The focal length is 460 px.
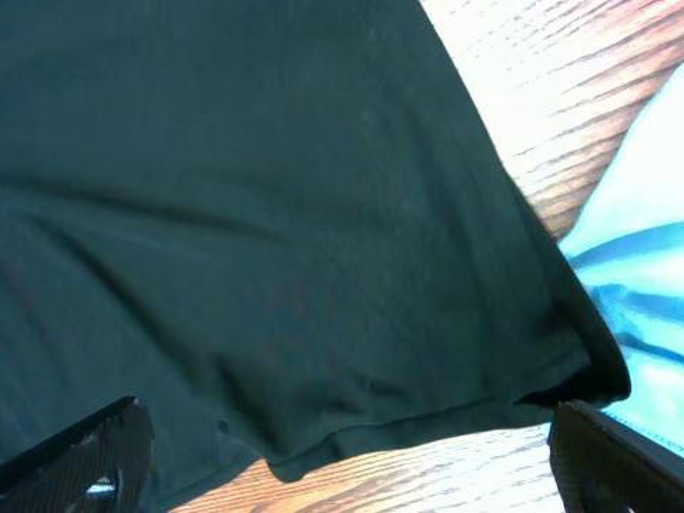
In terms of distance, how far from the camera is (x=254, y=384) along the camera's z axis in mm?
282

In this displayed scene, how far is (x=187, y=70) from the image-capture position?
26.1 centimetres

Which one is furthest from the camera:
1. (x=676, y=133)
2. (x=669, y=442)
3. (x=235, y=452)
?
(x=235, y=452)

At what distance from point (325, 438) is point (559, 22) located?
0.24 meters

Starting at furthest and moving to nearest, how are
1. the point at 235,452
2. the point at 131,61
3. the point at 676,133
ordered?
1. the point at 235,452
2. the point at 131,61
3. the point at 676,133

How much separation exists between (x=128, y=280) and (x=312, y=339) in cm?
13.3

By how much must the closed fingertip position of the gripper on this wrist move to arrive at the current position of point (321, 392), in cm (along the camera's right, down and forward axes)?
(-1.3, 4.3, 17.0)

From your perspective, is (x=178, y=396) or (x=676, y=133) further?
(x=178, y=396)

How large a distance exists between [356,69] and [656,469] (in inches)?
8.13

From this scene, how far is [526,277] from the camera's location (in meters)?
0.21

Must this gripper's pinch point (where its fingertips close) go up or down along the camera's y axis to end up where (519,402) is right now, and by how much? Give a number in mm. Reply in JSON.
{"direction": "down", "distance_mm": 34}

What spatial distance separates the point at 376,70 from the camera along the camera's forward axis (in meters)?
0.22

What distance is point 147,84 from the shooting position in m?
0.27

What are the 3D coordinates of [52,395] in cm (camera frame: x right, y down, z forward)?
(-21.9, 10.5, 35.1)

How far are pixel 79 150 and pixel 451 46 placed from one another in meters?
0.24

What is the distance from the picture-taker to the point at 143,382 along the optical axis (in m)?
0.32

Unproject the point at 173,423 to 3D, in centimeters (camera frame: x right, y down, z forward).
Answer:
(-11.3, 11.2, 31.1)

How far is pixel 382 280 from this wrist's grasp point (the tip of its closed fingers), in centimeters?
14.9

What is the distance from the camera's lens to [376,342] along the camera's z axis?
9.75 inches

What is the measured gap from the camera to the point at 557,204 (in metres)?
0.21

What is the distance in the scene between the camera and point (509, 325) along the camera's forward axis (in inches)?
8.56

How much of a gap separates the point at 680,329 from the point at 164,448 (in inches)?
12.18

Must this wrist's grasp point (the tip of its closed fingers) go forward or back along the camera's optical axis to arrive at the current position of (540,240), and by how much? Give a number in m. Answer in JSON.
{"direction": "forward", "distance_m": 0.112}

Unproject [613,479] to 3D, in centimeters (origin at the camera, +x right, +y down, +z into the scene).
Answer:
(4.4, 3.6, 7.3)

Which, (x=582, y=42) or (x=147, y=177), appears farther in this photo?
(x=147, y=177)

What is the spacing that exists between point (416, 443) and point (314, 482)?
0.249 ft

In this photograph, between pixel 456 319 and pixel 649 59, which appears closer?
pixel 649 59
